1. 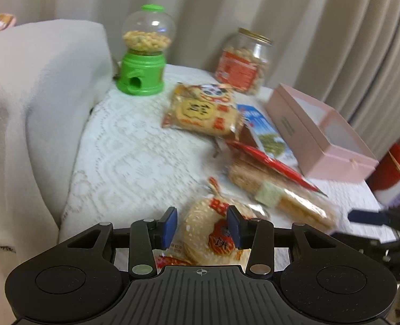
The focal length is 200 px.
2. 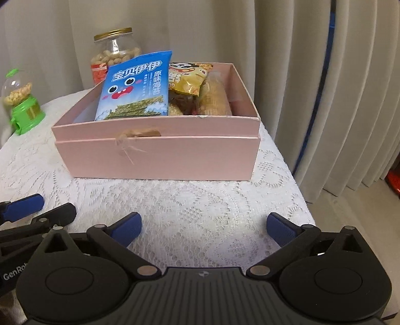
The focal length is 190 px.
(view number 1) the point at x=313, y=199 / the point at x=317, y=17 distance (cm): 55
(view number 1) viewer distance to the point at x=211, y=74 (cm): 47
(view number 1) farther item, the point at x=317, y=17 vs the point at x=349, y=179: point at x=317, y=17
